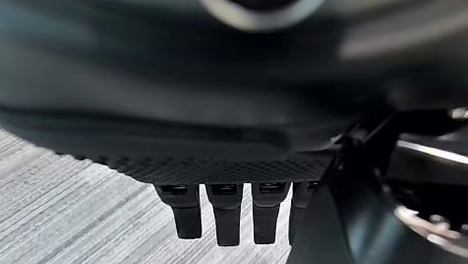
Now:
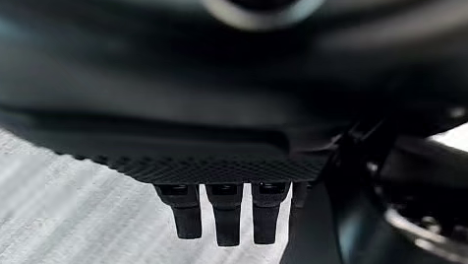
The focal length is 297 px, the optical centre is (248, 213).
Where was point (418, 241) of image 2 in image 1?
moved
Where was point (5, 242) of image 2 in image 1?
[117, 207]
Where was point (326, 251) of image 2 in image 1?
on the gripper
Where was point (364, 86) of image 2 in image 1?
on the gripper
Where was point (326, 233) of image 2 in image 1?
on the gripper
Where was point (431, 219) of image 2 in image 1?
on the gripper
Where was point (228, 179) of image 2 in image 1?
on the gripper
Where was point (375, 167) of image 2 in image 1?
on the gripper
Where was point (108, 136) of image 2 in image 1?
on the gripper
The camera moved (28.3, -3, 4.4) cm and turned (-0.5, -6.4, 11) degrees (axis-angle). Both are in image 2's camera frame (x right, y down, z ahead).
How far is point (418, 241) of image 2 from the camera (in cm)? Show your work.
In image 1: it moved, so can't triangulate
Depth by eye ≈ 5.2 cm
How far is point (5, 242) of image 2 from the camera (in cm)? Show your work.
In image 1: (117, 207)
Lens distortion: small
Corrected for the turn = (117, 207) rotated by (0.5, 6.4, -11) degrees = (156, 226)
Disparity in x = 156 − 5 = 151 px
Pixels from centre = 156 − 248 = -92 px
Depth = (focal length × move right − pixels from centre × move ahead) / disparity = (297 × 28.3 − (-92) × 4.4) / 151 = (8405.1 − (-404.8)) / 151 = 8809.9 / 151 = 58.3 cm
